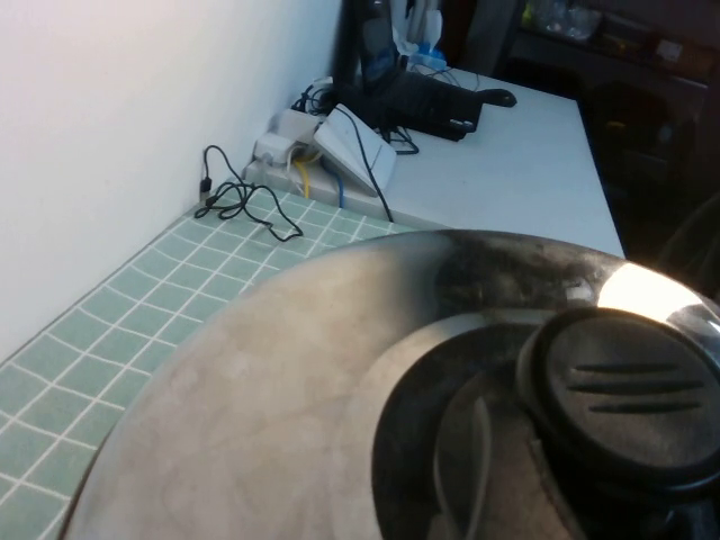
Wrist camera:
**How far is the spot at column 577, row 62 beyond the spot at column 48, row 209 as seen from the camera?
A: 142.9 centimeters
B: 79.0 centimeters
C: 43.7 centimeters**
A

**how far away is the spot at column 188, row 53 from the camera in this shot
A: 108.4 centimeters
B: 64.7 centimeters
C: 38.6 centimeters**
B

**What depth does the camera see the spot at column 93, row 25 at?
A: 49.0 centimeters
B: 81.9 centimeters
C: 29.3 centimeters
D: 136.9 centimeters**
A

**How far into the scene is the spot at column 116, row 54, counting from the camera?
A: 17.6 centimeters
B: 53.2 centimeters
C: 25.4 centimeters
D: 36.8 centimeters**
B

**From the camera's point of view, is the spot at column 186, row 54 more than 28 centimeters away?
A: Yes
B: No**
A

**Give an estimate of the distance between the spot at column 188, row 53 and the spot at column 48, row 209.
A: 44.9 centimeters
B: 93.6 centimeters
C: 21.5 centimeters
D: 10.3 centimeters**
C

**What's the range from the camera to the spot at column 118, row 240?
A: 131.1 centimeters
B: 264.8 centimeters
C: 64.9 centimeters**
C

